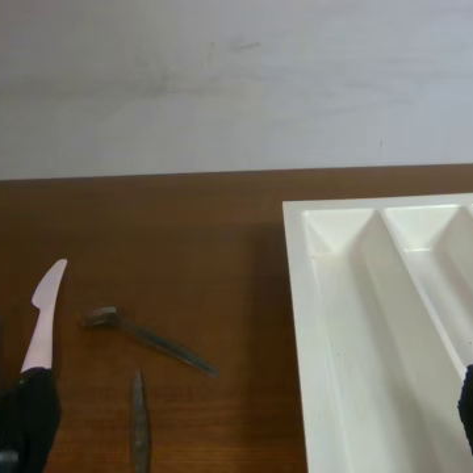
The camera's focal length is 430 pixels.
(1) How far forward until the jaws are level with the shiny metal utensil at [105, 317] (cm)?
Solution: 22.3
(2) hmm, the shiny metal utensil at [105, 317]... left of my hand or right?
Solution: left
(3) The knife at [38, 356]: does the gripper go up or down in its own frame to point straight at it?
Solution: down
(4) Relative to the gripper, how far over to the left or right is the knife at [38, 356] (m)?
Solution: left: 0.173
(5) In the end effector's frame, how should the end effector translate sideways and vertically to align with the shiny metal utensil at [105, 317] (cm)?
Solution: left: 13.4 / down: 14.7
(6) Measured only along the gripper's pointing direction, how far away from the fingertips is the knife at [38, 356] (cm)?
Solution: 18.2
